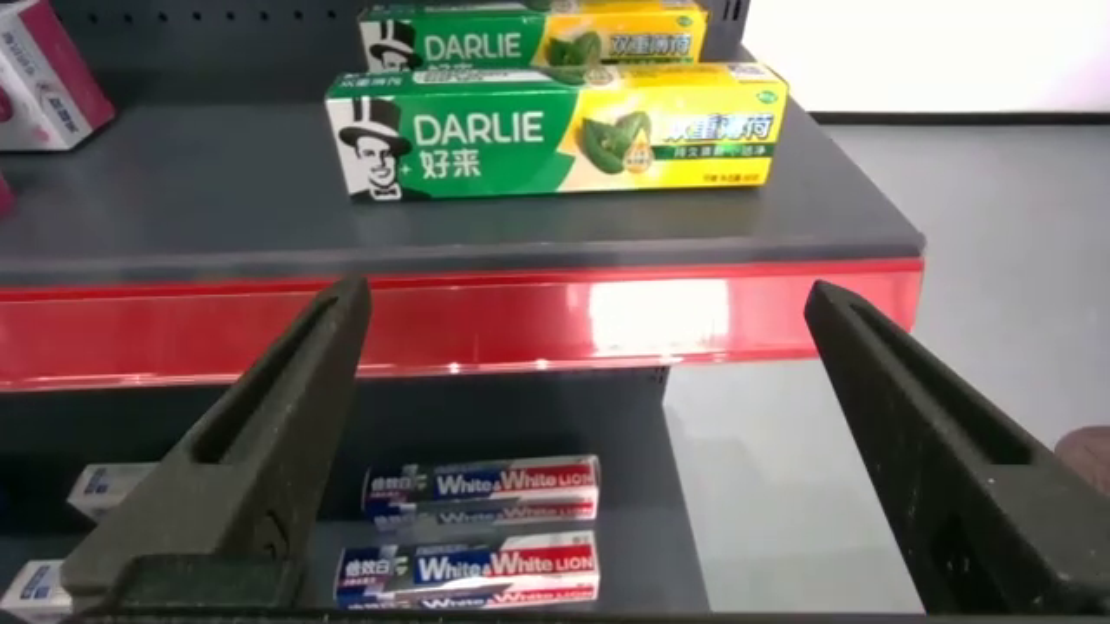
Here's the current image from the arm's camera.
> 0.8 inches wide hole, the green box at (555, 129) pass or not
No
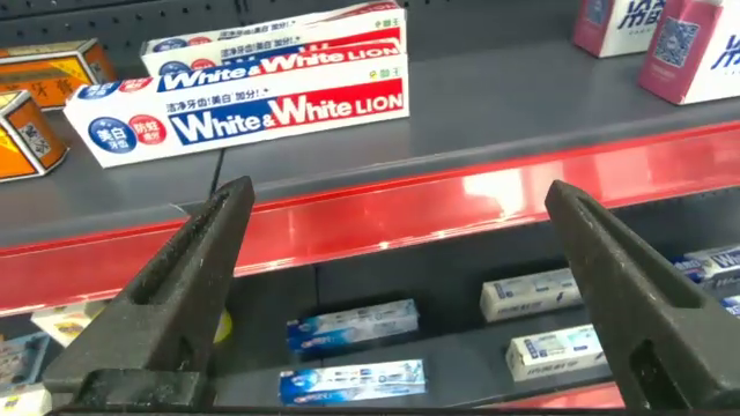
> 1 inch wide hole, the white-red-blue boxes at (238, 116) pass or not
No
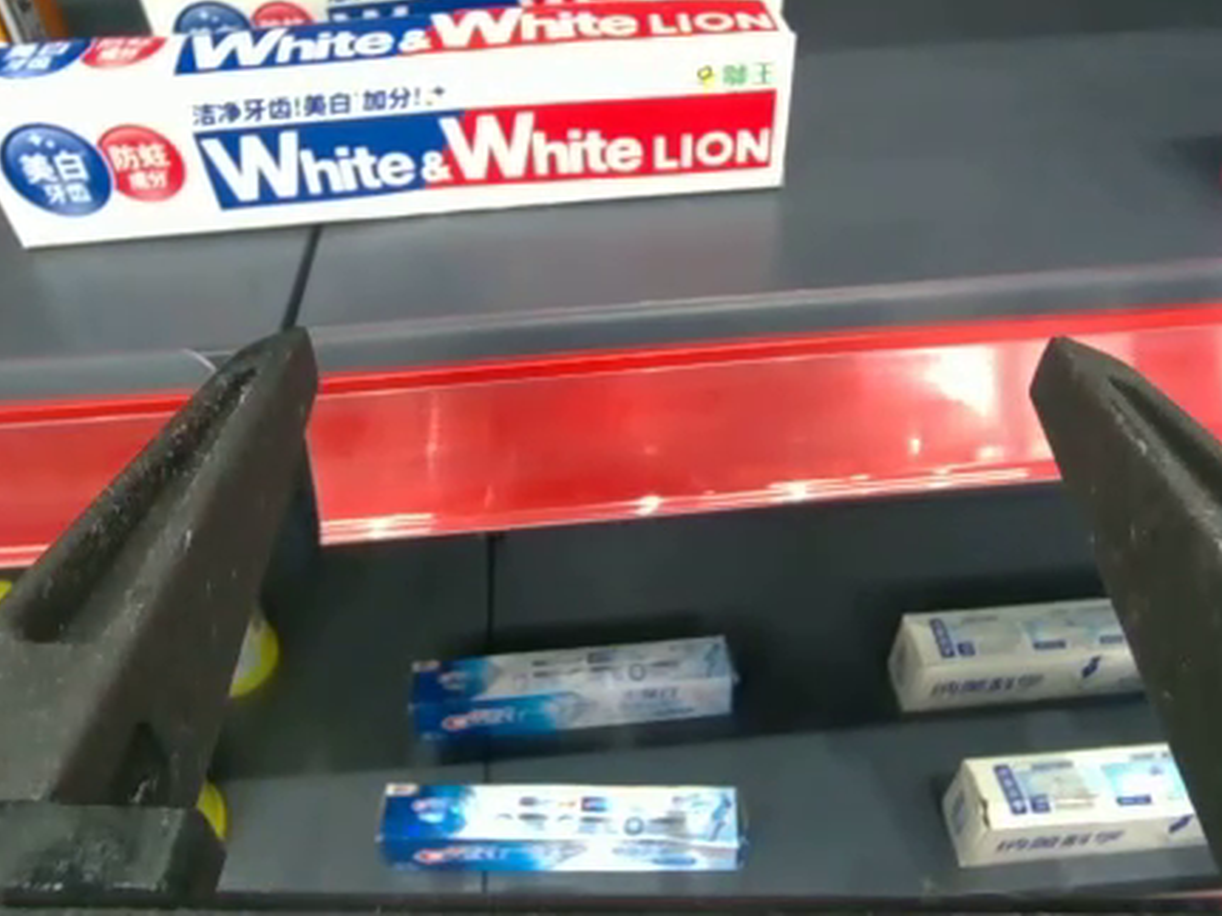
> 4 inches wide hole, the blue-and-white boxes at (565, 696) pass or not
Yes
